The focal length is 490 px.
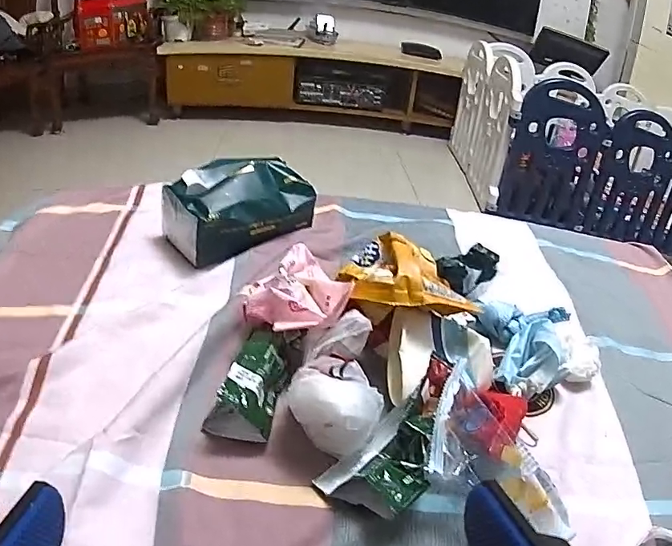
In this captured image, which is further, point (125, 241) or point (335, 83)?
point (335, 83)

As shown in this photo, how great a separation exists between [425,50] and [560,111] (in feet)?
3.77

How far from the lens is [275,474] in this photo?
0.33 metres

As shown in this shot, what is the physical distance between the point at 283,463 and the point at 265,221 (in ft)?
0.94

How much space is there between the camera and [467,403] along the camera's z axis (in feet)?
1.07

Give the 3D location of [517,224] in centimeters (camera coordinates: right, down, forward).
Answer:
(27.8, -7.9, 71.8)

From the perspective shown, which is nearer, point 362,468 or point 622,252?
point 362,468

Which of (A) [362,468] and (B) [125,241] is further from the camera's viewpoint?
(B) [125,241]

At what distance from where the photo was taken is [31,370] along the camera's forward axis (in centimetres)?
35.8

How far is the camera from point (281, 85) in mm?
2310

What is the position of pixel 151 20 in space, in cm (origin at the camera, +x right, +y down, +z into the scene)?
(-86.8, -132.7, 215.9)

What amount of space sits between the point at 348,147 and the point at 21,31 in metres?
1.89

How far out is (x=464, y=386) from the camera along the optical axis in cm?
33.6

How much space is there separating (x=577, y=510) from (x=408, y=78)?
2.38m

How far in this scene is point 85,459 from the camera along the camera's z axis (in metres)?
0.29

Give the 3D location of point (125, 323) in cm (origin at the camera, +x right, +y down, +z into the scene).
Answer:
(-19.5, 4.4, 42.8)

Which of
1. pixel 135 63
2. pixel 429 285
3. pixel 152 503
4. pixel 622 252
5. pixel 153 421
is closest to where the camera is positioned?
pixel 152 503

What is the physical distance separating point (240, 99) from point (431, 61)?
100.1 centimetres

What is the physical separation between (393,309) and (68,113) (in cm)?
276.8

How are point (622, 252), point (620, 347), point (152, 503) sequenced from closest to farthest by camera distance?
point (152, 503), point (620, 347), point (622, 252)

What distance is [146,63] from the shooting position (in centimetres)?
215.9

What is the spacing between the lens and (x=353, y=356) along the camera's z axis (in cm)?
39.8

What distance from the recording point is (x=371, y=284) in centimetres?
40.9
